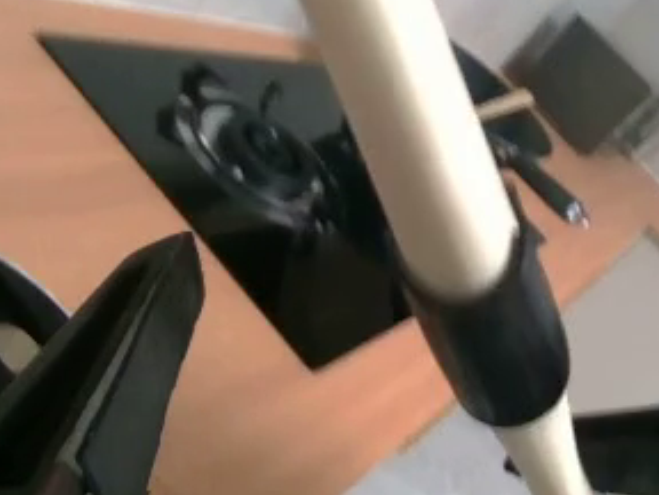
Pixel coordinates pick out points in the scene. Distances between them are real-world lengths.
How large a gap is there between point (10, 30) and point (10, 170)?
6.82 inches

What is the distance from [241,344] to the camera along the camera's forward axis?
0.573m

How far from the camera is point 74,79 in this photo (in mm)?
680

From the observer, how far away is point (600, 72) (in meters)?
1.473

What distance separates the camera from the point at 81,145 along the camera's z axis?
2.106 feet

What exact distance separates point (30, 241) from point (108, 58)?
25.5 cm

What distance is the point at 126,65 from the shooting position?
74.4 centimetres

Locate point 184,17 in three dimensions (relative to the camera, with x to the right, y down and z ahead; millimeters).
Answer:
(-161, -260, 893)

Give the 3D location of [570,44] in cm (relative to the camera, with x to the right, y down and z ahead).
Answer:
(49.3, -41.5, 150.4)

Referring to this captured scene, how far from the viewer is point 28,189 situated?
57.4 cm

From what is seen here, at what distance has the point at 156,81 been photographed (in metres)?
0.763

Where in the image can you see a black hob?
(248,154)

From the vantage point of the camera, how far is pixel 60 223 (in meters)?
0.572
